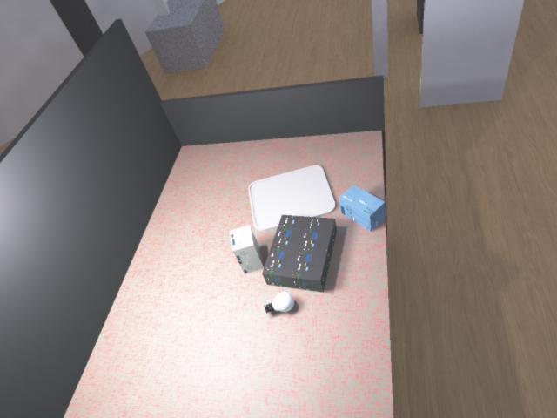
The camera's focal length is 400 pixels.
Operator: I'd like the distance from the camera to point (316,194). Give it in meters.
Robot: About 1.4 metres
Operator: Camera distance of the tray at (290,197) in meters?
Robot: About 1.4 metres
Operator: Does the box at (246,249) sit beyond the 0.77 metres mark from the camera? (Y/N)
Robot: Y
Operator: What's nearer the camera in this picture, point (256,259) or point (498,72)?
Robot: Point (256,259)
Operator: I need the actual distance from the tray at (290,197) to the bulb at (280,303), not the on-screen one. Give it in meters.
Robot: About 0.4 metres
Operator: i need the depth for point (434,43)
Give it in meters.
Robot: About 2.3 metres
